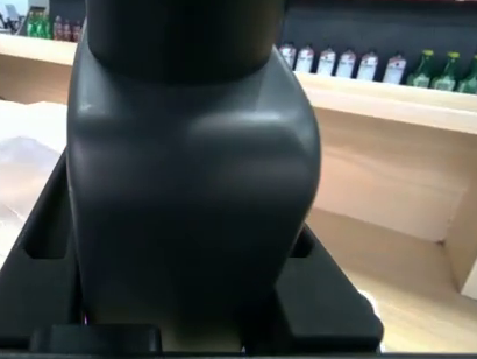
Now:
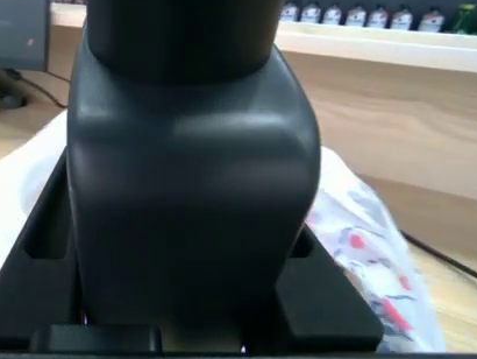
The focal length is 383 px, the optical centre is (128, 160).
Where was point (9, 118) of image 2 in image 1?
out of view
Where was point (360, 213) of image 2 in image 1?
hidden
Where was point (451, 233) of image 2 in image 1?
hidden
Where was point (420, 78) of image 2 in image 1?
hidden
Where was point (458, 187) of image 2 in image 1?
hidden
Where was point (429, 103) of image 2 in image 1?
hidden
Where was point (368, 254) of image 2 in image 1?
hidden
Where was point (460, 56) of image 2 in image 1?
hidden
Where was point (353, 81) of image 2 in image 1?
hidden
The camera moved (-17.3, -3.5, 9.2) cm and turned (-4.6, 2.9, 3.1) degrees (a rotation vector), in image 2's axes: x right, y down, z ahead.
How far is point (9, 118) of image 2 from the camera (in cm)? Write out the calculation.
Same point in image 1: out of view, so can't triangulate
Depth ≈ 62.4 cm
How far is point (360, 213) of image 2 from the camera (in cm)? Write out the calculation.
Same point in image 1: hidden, so can't triangulate
Depth ≈ 31.5 cm
